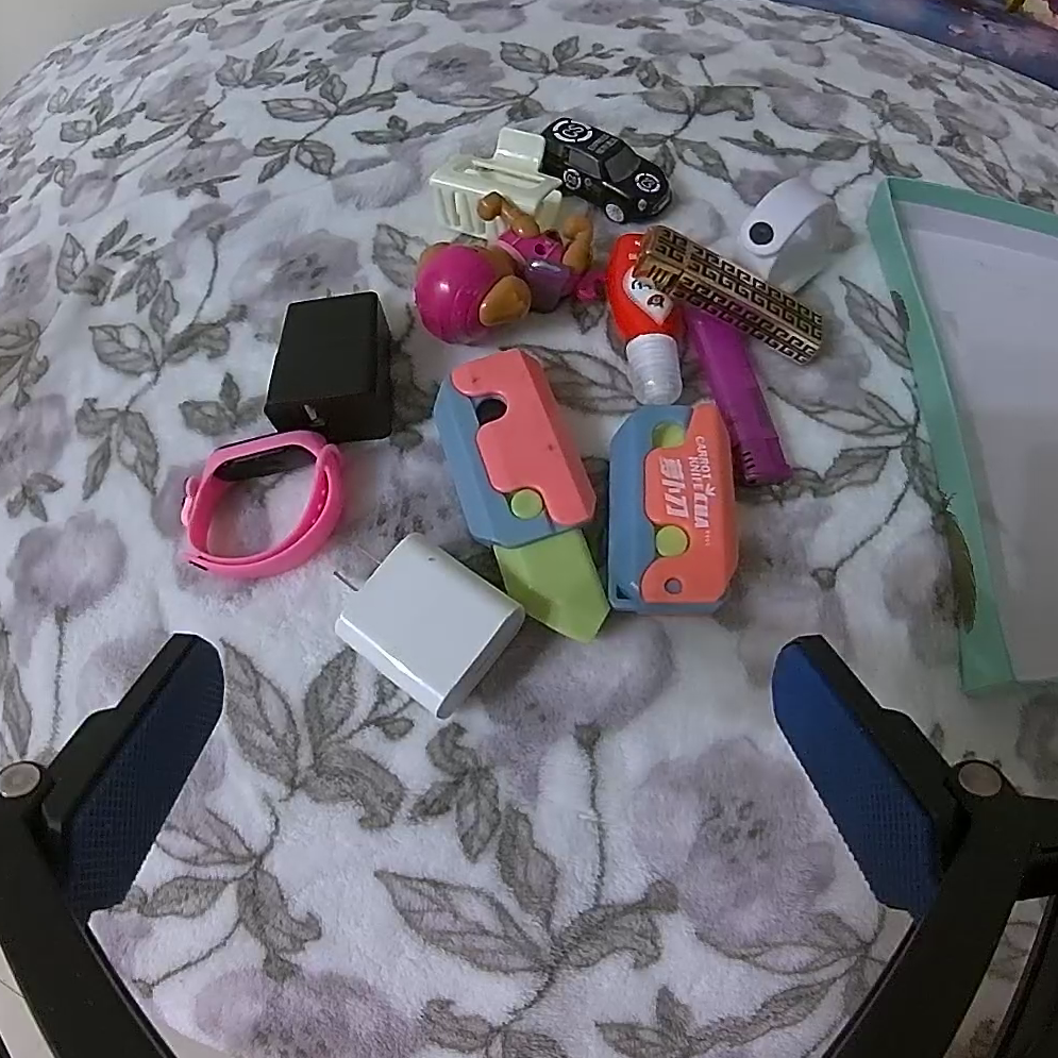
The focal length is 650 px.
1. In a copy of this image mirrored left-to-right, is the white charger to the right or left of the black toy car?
right
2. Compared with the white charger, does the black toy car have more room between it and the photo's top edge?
no
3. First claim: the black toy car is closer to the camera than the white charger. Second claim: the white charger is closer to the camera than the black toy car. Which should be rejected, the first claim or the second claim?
the first claim
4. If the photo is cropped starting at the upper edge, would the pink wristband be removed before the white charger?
yes
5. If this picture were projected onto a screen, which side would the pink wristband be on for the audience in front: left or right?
left
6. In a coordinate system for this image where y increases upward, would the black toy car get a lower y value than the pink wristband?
no
